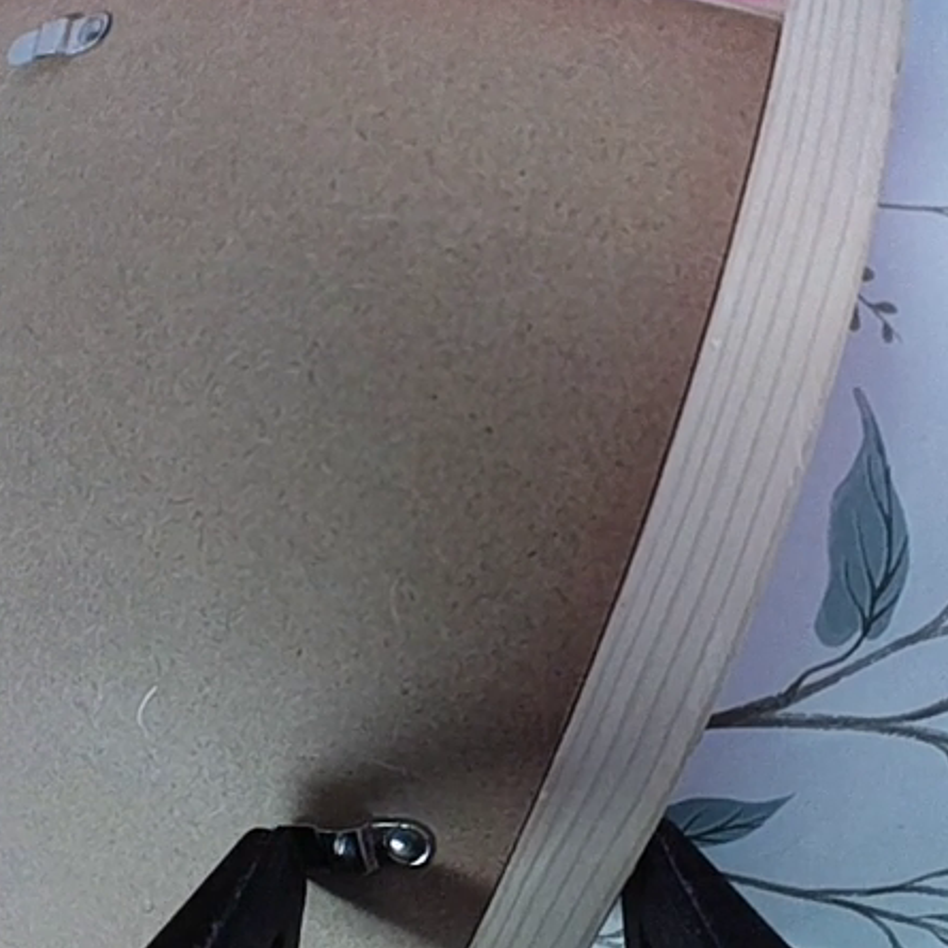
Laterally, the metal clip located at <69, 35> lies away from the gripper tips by 7 cm to the left.
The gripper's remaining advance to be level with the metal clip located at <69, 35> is 7 cm.
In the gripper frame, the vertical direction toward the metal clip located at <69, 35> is up.
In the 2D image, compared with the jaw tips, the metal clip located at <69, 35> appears higher.
